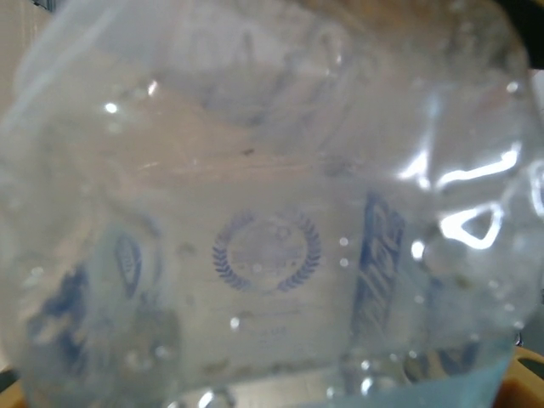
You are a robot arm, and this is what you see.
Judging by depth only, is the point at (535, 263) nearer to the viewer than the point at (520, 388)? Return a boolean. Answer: false
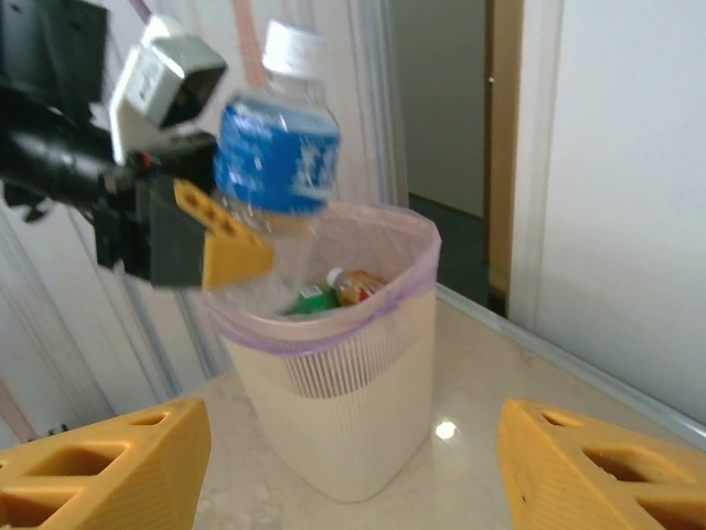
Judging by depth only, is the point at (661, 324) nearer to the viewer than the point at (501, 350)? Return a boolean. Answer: true
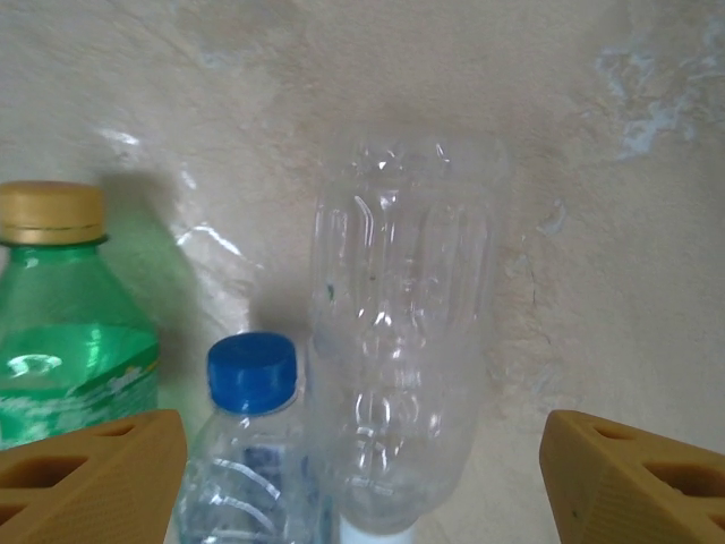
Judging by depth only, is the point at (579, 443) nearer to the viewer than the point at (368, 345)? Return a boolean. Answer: true
